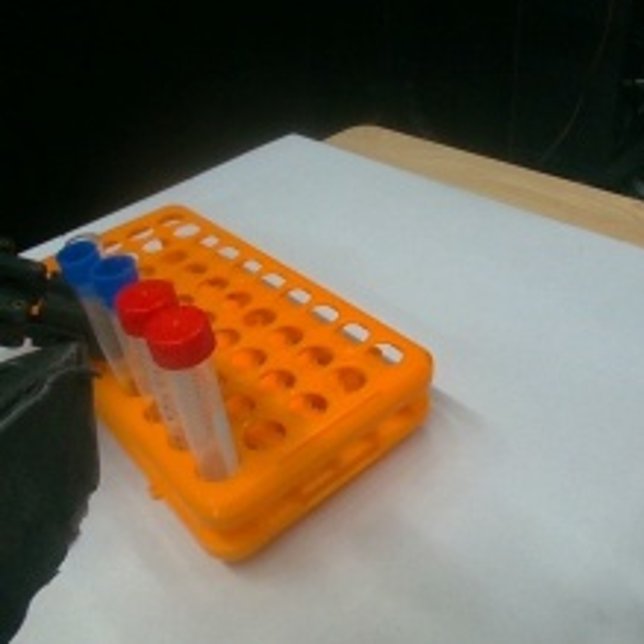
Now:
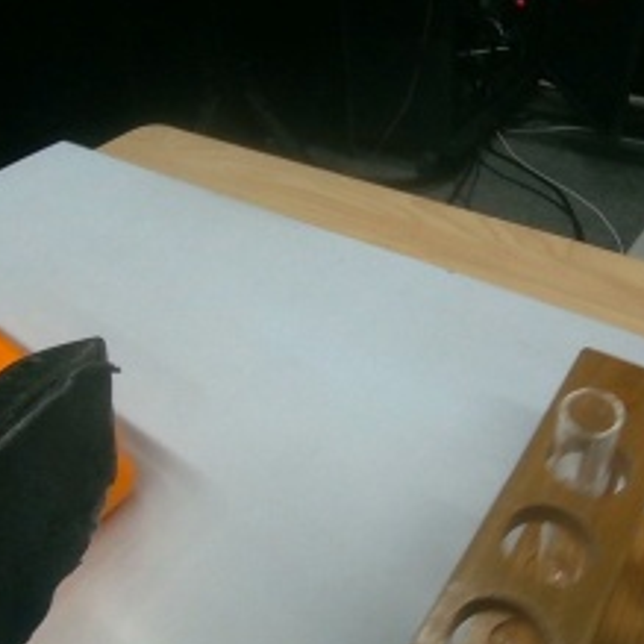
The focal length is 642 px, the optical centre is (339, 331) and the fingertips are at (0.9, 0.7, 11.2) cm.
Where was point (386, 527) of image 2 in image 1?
out of view
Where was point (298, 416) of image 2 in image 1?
[564, 376]
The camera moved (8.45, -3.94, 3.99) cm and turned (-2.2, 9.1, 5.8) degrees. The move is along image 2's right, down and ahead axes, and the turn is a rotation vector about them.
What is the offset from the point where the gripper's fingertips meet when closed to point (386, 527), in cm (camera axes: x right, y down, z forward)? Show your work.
Same point in image 1: out of view, so can't triangulate
Estimated depth: about 26.3 cm
Right of the camera = (x - centre x) * depth / focal length = (386 - 339) * 26.3 / 642 = 1.9 cm
Down from the camera = (y - centre y) * depth / focal length = (527 - 331) * 26.3 / 642 = 8.0 cm
Offset = (right, down, depth) - fingertips = (1.9, 8.0, 26.3) - (0.9, 0.7, 11.2) = (1.0, 7.3, 15.1) cm
Is that point where the fingertips would close? no
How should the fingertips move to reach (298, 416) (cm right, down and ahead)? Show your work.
Same point in image 1: (564, 376)
Lens distortion: small
With the camera's turn undone = (564, 376) rotated by (2.2, -9.1, -5.8) degrees = (457, 333)
Parallax in x = 457 - 298 = 159 px
Pixels from centre = 457 - 339 = 118 px
Depth = (focal length * move right - pixels from centre * move ahead) / parallax = (642 * 8.45 - 118 * 3.99) / 159 = (5424.9 - 470.82) / 159 = 4954.08 / 159 = 31.2 cm
Right of the camera = (x - centre x) * depth / focal length = (298 - 339) * 31.2 / 642 = -2.0 cm
Down from the camera = (y - centre y) * depth / focal length = (416 - 331) * 31.2 / 642 = 4.1 cm
Offset = (right, down, depth) - fingertips = (-2.0, 4.1, 31.2) - (0.9, 0.7, 11.2) = (-2.9, 3.4, 20.0) cm
Is that point where the fingertips would close? no
